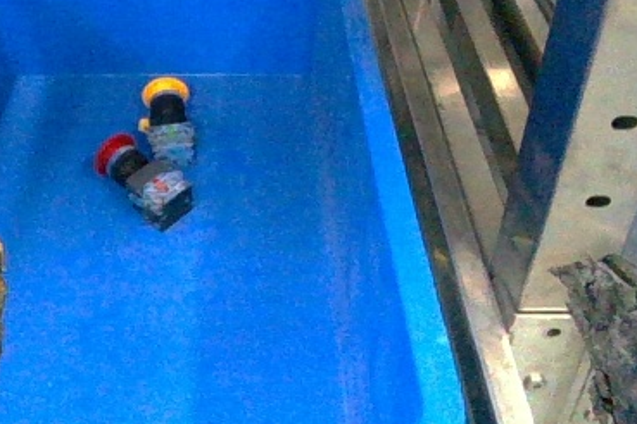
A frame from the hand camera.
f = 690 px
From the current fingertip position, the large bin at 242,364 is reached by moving 1 centimeter left, 28 centimeters down and 22 centimeters forward.
